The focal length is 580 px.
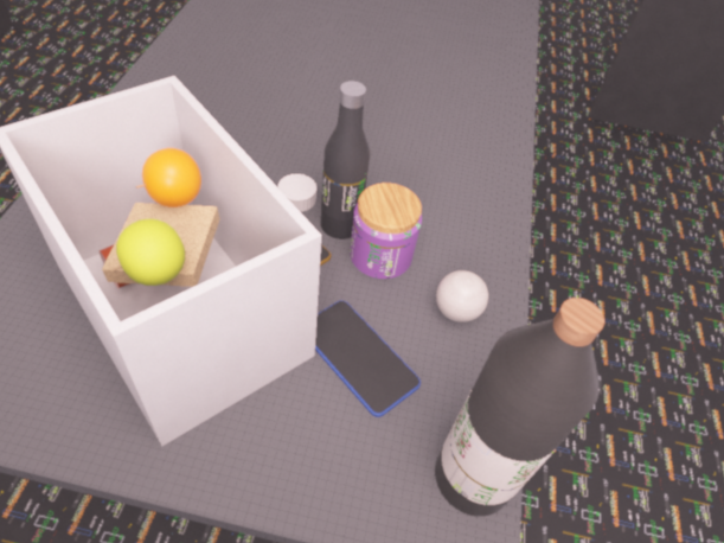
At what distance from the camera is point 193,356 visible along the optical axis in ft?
1.808

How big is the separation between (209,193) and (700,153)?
2.465 metres

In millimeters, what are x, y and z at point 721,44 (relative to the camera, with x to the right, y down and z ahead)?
(1388, -877, 2244)

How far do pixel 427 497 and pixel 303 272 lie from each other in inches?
10.92

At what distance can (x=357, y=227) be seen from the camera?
0.755 metres

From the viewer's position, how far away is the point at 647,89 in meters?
2.439

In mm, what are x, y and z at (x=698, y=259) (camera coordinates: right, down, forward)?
(1225, -45, 2107)

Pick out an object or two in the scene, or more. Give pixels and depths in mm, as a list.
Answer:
- phone (363,359): 712 mm
- jar (385,230): 729 mm
- bottle (345,164): 736 mm

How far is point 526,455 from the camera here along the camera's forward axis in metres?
0.484

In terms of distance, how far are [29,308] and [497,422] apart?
586mm

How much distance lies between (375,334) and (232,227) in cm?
22.4

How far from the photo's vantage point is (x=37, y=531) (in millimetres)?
1346

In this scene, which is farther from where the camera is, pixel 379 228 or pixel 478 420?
pixel 379 228

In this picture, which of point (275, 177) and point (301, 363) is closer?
point (301, 363)

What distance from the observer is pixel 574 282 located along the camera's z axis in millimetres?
1979

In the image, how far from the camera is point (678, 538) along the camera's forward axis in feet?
4.818

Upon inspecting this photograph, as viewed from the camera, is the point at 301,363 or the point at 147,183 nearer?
the point at 147,183

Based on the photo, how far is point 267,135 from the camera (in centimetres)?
97.6
